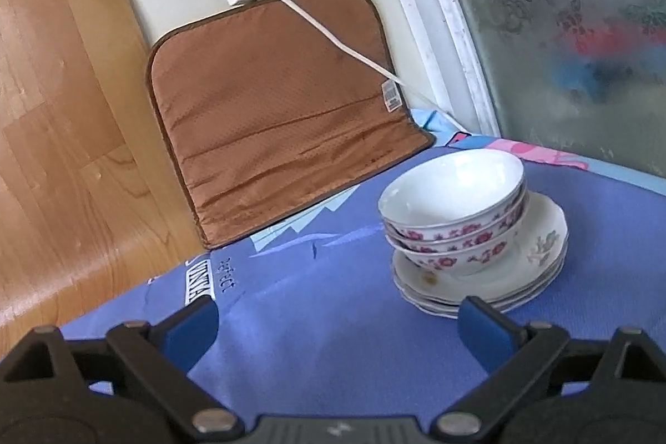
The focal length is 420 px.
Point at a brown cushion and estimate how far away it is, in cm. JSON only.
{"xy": [281, 109], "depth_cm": 60.9}
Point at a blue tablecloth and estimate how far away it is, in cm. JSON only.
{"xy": [337, 292], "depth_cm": 32.0}
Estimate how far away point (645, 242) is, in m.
0.219
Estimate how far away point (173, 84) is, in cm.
54.9
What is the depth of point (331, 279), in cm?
34.2
